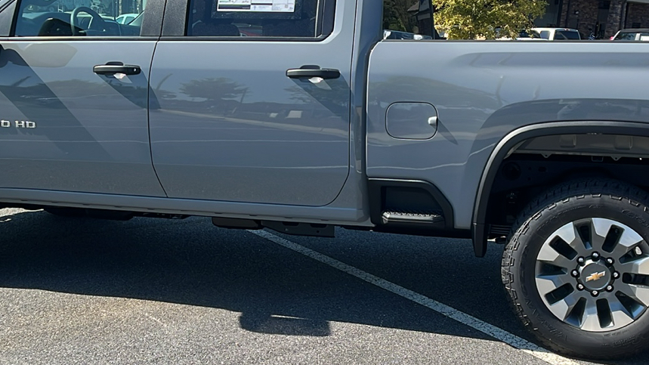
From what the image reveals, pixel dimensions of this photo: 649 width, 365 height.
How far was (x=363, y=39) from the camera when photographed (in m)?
3.82

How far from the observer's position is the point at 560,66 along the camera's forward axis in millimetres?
3526

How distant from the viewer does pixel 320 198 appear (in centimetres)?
397

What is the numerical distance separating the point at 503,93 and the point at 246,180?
1399 mm

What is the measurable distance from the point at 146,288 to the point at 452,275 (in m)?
1.97

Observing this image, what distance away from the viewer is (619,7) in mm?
36695

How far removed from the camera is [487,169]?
144 inches

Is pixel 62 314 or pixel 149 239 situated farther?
pixel 149 239

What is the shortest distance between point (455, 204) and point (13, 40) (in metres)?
2.62

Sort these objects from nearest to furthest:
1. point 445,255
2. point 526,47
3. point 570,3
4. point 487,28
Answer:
point 526,47 < point 445,255 < point 487,28 < point 570,3

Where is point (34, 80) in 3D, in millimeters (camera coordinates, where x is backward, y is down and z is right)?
(-4223, -566, -1608)

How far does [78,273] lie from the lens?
16.0ft

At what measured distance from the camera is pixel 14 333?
12.8ft

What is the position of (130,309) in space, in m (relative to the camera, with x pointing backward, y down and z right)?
(-4.29, 0.71, -1.09)

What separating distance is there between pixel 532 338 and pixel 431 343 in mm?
570

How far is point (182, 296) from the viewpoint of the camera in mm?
4515

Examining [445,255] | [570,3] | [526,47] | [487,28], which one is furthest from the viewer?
[570,3]

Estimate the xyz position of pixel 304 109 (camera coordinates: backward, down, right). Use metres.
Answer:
(-3.84, -0.37, -0.10)

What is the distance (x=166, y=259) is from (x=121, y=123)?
139 centimetres

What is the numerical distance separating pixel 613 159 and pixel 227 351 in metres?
2.21

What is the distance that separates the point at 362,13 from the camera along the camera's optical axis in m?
3.86

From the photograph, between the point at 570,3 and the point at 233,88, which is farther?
the point at 570,3

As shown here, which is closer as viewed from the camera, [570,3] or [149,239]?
[149,239]
